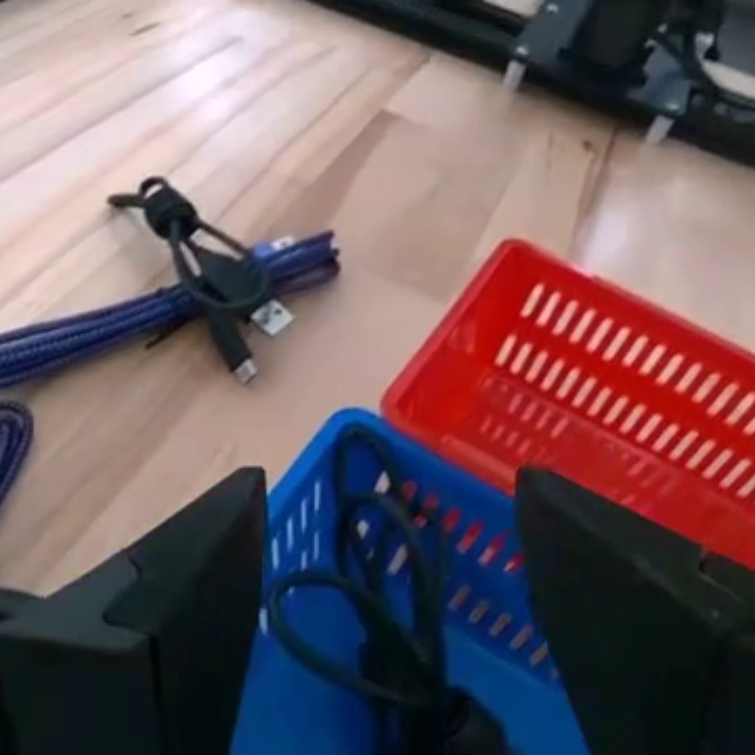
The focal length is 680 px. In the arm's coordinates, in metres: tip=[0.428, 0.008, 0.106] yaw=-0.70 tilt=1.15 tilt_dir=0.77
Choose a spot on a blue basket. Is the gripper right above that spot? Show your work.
Blue basket: pixel (303, 716)
Spot straight below the gripper: (289, 731)
Error right in the image ≈ 0.004 m
Error up in the image ≈ 0.005 m
Image right, in the arm's axes = (cos(yaw), sin(yaw)) = (cos(-0.70), sin(-0.70)) = (0.765, -0.644)
Image up, in the arm's axes = (-sin(yaw), cos(yaw)) = (0.644, 0.765)
Move = error right × image right + error up × image up = 0.004 × (0.765, -0.644) + 0.005 × (0.644, 0.765) = (0.006, 0.001) m
New position = tip + move = (0.428, 0.008) + (0.006, 0.001) = (0.434, 0.009) m
Distance to move = √(0.006² + 0.001²) = 0.006 m
Lined up (within 0.02 m)? 0.006 < 0.02, so yes
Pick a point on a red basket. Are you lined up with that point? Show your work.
Red basket: pixel (561, 378)
Spot straight below the gripper: (289, 731)
Error right in the image ≈ 0.100 m
Error up in the image ≈ 0.130 m
Image right, in the arm's axes = (cos(yaw), sin(yaw)) = (cos(-0.70), sin(-0.70)) = (0.765, -0.644)
Image up, in the arm's axes = (-sin(yaw), cos(yaw)) = (0.644, 0.765)
Move = error right × image right + error up × image up = 0.100 × (0.765, -0.644) + 0.130 × (0.644, 0.765) = (0.160, 0.035) m
New position = tip + move = (0.428, 0.008) + (0.160, 0.035) = (0.588, 0.043) m
Distance to move = √(0.160² + 0.035²) = 0.164 m
Lined up (within 0.02 m)? 0.164 ≥ 0.02, so no
